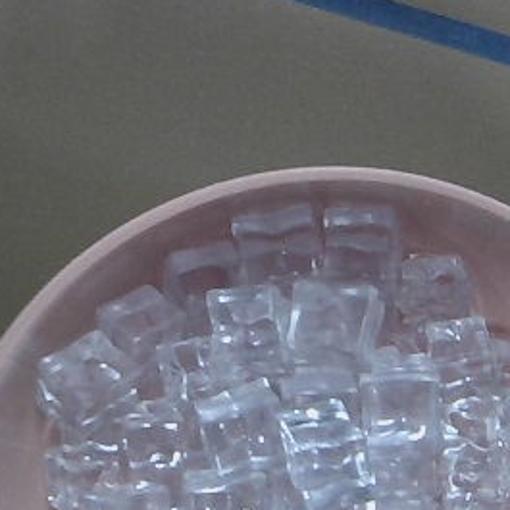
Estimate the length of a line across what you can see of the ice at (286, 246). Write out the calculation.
Physical size ≈ 2.4 cm
Endpoints: (240, 254), (320, 241)
Size in pixels = sqrt((320 - 240)^2 + (254 - 241)^2) = 81 px
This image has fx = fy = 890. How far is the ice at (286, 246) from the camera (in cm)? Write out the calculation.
Distance from the camera = focal length * physical size / size in pixels = 890 * 2.4 / 81 = 26.4 cm
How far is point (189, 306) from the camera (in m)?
0.274
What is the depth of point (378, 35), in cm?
31.9
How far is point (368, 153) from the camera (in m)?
0.321
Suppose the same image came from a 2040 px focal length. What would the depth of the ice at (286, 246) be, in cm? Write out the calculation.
Distance from the camera = focal length * physical size / size in pixels = 2040 * 2.4 / 81 = 60.4 cm
